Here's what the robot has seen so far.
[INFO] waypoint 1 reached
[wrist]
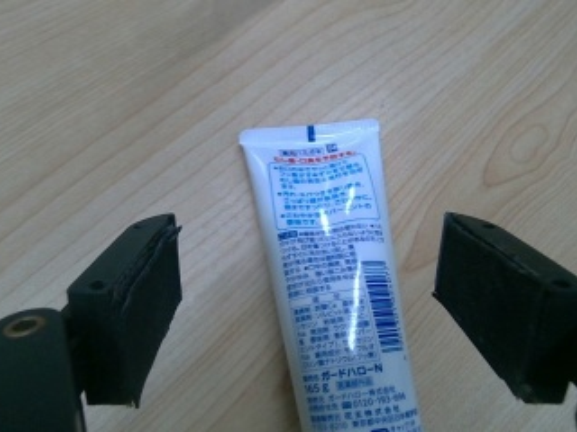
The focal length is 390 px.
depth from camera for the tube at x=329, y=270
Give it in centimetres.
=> About 14.0 cm
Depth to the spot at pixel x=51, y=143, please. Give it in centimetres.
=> About 16.6 cm
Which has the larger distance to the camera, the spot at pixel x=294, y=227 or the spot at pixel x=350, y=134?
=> The spot at pixel x=350, y=134
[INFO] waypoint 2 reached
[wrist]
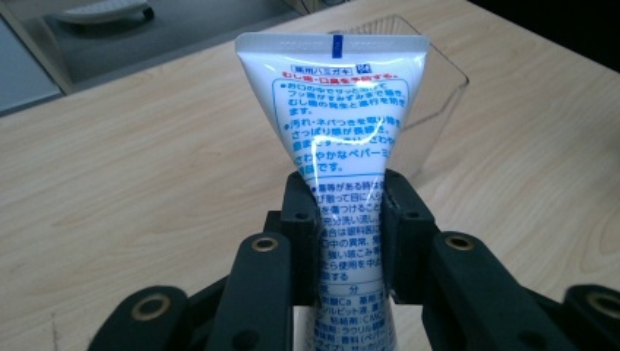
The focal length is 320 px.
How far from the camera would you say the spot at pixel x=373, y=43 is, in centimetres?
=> About 10.4 cm
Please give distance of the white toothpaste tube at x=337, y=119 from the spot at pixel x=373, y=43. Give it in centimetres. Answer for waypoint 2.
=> About 3.1 cm
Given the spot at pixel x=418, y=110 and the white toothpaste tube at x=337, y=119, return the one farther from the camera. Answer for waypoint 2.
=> The spot at pixel x=418, y=110
